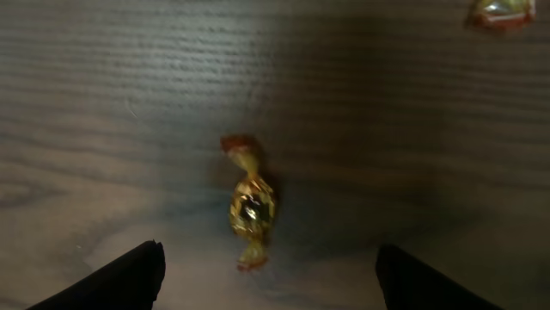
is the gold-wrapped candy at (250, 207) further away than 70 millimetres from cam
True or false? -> true
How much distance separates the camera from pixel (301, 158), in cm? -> approx. 11.6 centimetres
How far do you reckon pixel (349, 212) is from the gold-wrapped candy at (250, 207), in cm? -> approx. 4.3 centimetres
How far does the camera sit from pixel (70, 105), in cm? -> approx. 11.5 centimetres
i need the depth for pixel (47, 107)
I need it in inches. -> approx. 4.6 inches
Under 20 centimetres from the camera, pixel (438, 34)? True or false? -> true
